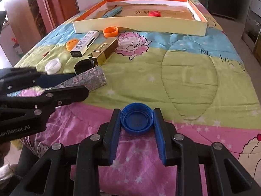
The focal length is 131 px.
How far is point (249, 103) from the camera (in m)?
0.12
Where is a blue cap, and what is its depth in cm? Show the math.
Location: (136, 119)
Edges: (136, 102), (137, 135)
Span in pixels = √((137 - 136)² + (135 - 102)²) = 33 px
Physical span ≈ 3.1 cm
Distance = focal length · physical span / span in pixels = 131 · 3.1 / 33 = 12.3 cm
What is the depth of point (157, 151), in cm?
10.1
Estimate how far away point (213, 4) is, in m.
1.71
